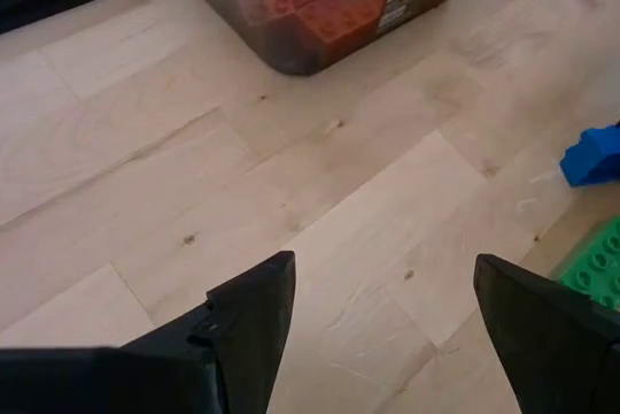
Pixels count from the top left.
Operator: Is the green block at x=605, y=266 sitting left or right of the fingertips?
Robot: Right
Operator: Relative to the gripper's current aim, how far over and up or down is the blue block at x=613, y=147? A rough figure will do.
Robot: 149 mm right, 15 mm up
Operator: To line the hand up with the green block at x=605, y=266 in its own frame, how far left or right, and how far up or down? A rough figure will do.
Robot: 130 mm right, 43 mm down
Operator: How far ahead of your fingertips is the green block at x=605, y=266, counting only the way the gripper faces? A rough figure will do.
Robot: Approx. 86 mm
